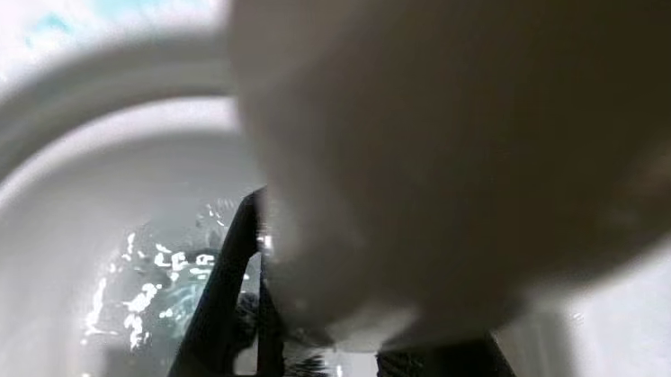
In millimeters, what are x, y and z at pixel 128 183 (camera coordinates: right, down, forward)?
(-114, -3, 309)

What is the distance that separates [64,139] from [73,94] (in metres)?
0.038

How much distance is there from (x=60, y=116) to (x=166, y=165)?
0.073m

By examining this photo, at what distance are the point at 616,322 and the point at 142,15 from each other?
235 millimetres

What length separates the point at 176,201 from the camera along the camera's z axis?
0.345m

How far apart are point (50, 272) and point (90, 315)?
4.5 cm

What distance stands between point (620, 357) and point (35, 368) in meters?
0.286

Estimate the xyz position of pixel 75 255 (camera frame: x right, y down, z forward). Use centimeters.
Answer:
(-14.6, 3.7, 30.8)

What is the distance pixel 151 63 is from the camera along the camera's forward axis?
24.8cm

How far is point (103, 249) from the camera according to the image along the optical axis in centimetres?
32.7

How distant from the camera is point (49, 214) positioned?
28.2 centimetres

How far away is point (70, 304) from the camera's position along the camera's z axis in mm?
313

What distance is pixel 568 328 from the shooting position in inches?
9.97

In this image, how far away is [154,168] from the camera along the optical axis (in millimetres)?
313

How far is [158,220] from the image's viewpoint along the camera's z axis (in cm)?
35.1

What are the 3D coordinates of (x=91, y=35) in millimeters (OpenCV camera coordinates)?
(-95, -59, 221)

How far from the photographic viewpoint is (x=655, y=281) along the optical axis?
0.880 feet

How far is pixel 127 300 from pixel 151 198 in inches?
3.00
